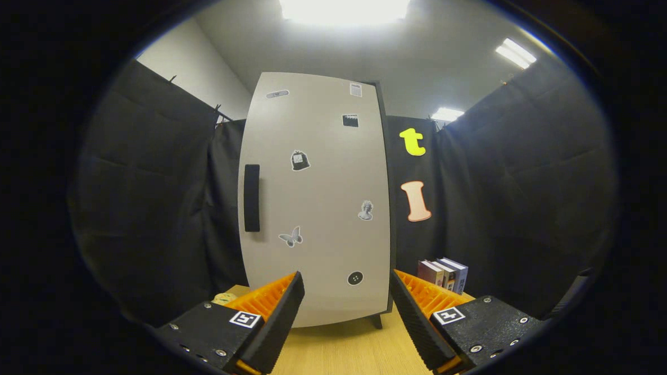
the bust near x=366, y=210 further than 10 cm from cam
Yep.
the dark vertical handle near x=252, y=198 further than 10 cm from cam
Yep.
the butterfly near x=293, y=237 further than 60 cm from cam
Nope.
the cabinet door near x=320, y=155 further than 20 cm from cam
Yep.
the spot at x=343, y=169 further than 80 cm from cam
Nope.
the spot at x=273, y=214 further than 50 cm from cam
Nope.
